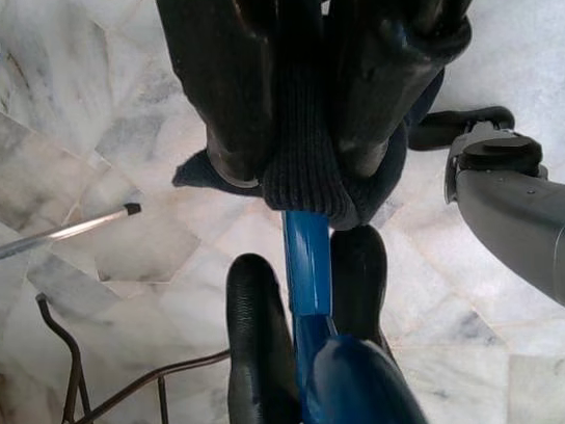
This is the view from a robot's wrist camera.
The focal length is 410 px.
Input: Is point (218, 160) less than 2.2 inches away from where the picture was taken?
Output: no
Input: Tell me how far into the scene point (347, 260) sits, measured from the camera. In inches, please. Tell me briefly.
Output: Roughly 4.7 inches.
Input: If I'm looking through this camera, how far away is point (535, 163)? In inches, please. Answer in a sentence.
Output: It's about 15.3 inches away.
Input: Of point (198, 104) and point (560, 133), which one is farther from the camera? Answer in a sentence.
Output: Point (560, 133) is the more distant one.
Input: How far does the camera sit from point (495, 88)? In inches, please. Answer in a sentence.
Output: The camera is 28.0 inches from point (495, 88).
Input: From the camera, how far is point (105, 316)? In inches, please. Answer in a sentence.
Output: That's 42.9 inches.
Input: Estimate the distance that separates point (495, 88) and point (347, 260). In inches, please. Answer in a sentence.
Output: I get 28.4 inches.
